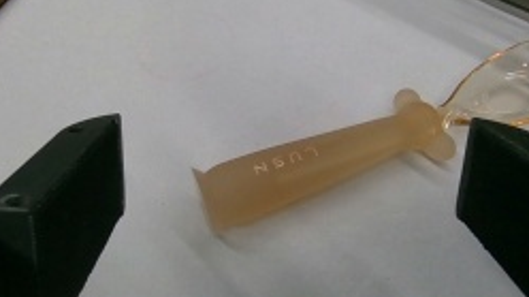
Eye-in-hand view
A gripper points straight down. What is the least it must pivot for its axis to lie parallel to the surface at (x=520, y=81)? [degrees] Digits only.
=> 84
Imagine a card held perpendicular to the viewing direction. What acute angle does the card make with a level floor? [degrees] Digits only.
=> 34
